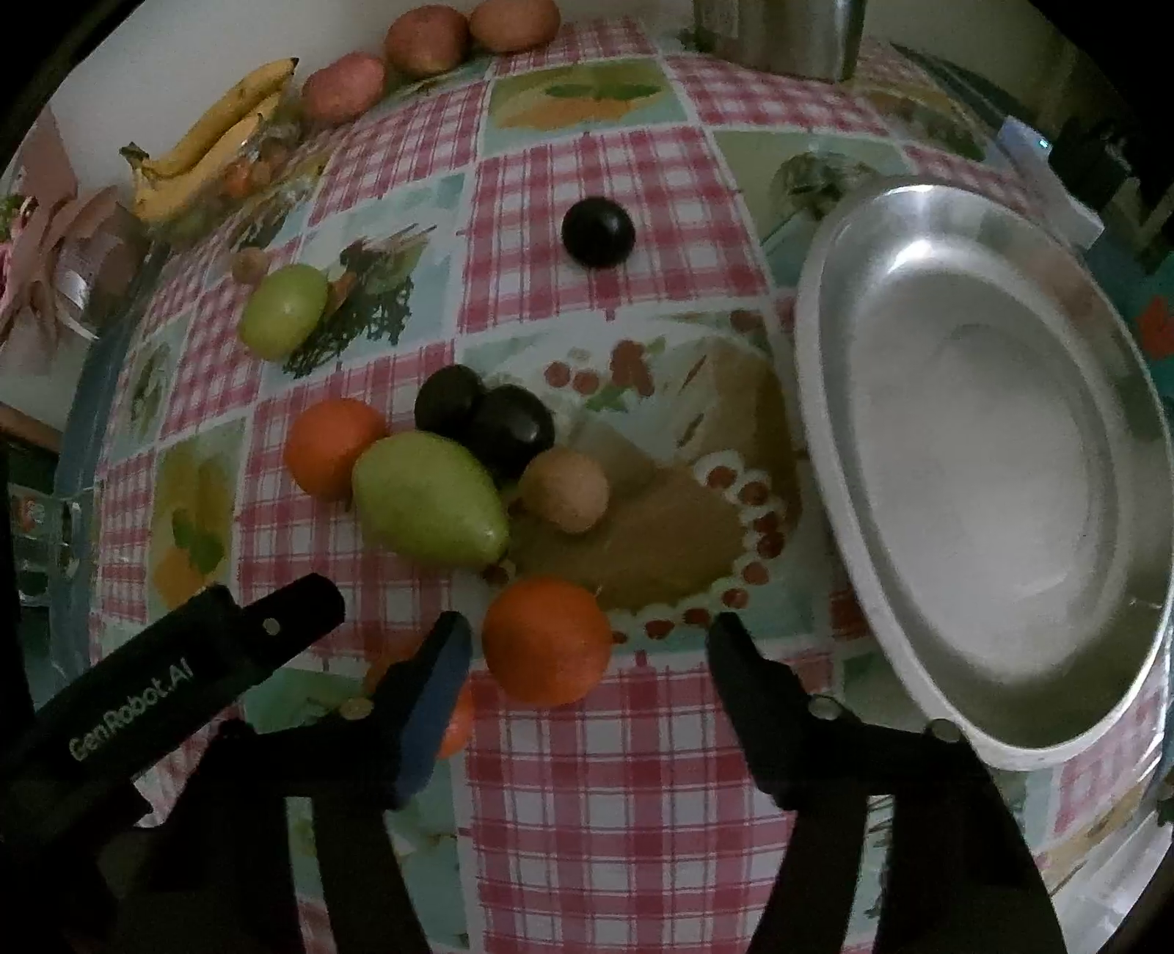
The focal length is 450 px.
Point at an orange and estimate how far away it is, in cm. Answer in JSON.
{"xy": [544, 634], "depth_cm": 11.0}
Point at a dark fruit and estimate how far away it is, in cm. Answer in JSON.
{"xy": [596, 227], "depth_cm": 14.1}
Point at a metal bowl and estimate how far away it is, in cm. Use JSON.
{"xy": [947, 419], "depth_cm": 12.5}
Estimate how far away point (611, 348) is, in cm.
15.3
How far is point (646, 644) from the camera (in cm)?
13.3
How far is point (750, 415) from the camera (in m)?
0.14
